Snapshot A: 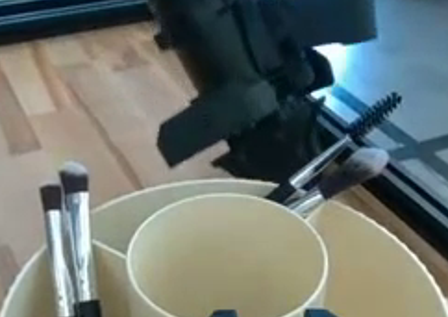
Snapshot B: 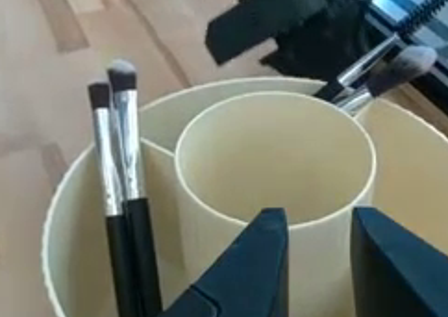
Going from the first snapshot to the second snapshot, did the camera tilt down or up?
Down
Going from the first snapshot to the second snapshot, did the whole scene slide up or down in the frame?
Up
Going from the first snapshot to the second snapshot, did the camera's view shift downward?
Yes
